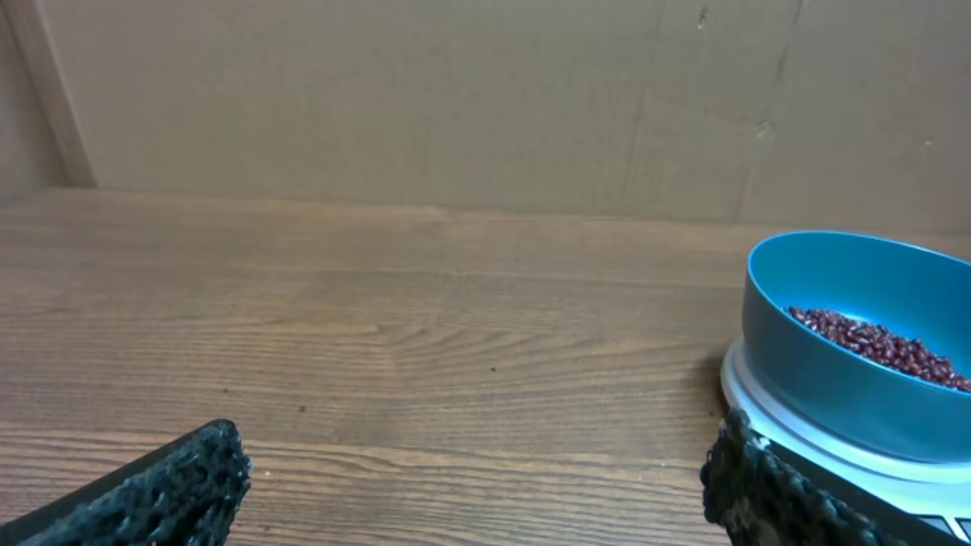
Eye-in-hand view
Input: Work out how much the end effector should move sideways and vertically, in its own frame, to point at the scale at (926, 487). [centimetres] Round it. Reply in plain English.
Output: To center the scale at (926, 487) on the tool axis, the gripper moves 23 cm right and 14 cm down.
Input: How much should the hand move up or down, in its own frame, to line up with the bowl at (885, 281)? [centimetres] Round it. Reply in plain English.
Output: The up/down move of the end effector in its own frame that lines it up with the bowl at (885, 281) is 8 cm down.
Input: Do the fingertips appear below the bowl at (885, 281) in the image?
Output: Yes.
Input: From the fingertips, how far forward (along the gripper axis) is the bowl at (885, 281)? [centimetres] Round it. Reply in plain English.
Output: For the fingertips to be even with the bowl at (885, 281), the arm must advance 24 cm.
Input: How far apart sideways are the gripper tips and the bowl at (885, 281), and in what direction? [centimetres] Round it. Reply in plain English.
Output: In the left-right direction, the bowl at (885, 281) is displaced from the claw by 28 cm right.
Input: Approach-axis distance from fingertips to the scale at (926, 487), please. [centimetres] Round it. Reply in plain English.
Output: The remaining forward travel before the fingers are even with the scale at (926, 487) is 11 cm.
